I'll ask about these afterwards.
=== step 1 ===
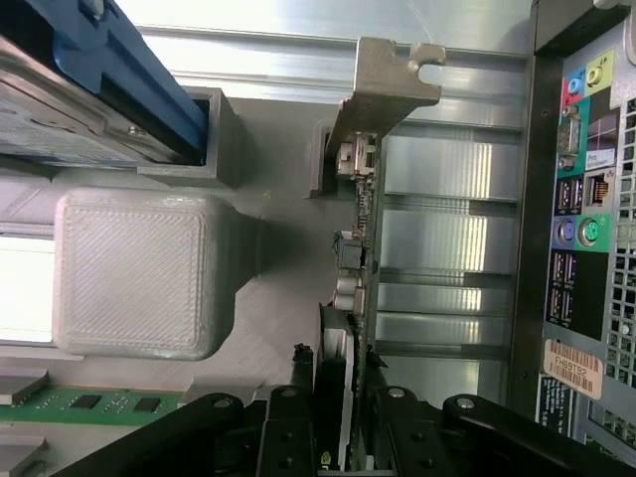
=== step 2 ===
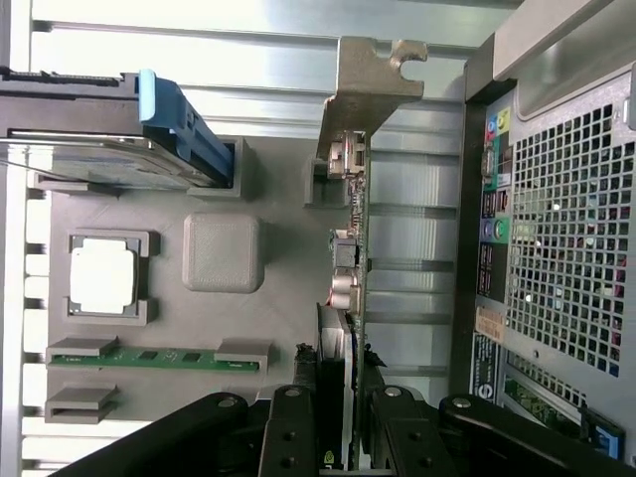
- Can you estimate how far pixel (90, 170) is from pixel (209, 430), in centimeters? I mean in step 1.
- Straight line: 16.3 centimeters.
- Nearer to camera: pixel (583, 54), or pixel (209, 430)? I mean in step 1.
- It looks like pixel (209, 430) is nearer.
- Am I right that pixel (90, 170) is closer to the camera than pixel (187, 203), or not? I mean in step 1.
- no
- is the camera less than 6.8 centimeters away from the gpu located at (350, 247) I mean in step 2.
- no
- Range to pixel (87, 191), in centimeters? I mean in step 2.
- It's roughly 24.3 centimeters from the lens.
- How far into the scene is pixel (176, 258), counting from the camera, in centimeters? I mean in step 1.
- Pixel (176, 258) sits about 6.3 centimeters away.
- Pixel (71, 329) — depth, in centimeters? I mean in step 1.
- The camera is 6.3 centimeters from pixel (71, 329).
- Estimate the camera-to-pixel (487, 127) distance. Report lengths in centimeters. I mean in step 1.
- I'd say 21.2 centimeters.
